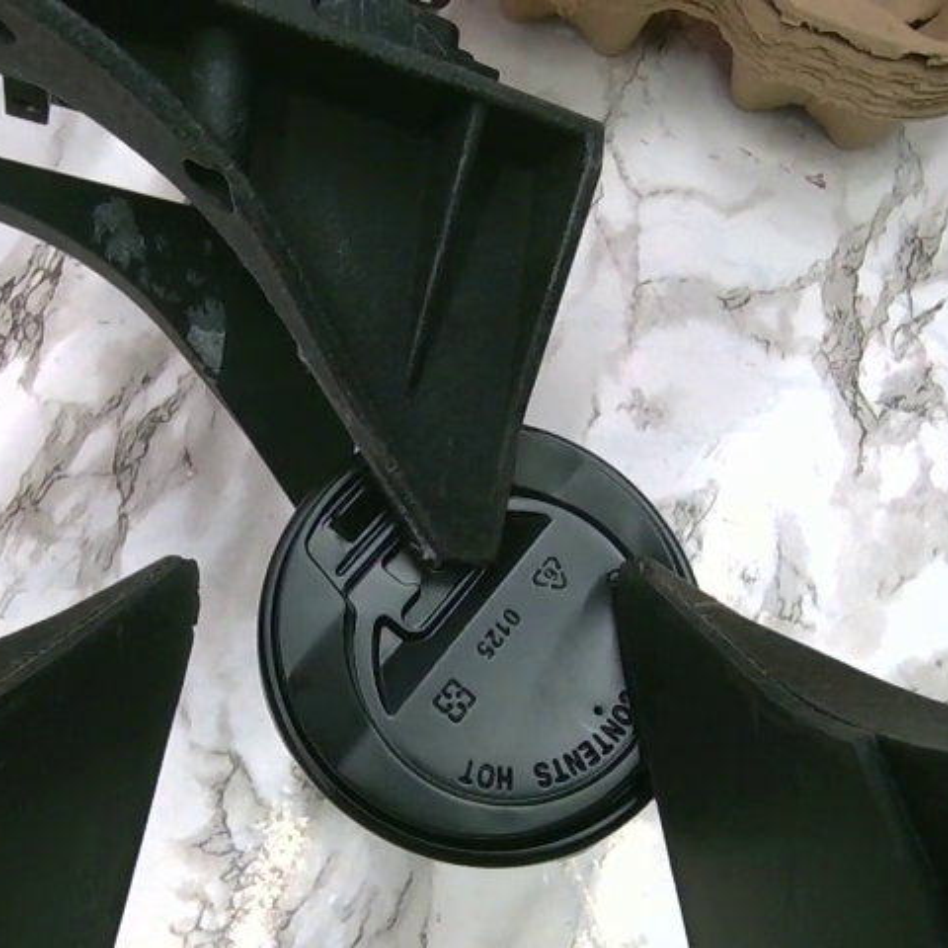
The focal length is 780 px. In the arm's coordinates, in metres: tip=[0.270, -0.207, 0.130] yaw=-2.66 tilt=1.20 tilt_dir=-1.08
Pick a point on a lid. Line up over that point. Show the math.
Lid: at (447, 700)
Where the gripper would land: (405, 584)
Gap right in the picture: about 0.008 m
Gap up in the picture: about -0.022 m
Picture right, in the arm's axes = (cos(yaw), sin(yaw)) = (cos(-2.66), sin(-2.66)) = (-0.886, -0.463)
Picture up, in the arm's axes = (-sin(yaw), cos(yaw)) = (0.463, -0.886)
Move = gap right * picture right + gap up * picture up = 0.008 * (-0.886, -0.463) + (-0.022) * (0.463, -0.886) = (-0.017, 0.016) m
Goal = tip + move = (0.270, -0.207) + (-0.017, 0.016) = (0.253, -0.191) m
Length of the move = sqrt((-0.017)^2 + 0.016^2) = 0.023 m
Lined up before the move (within 0.02 m)? 0.023 >= 0.02, so no
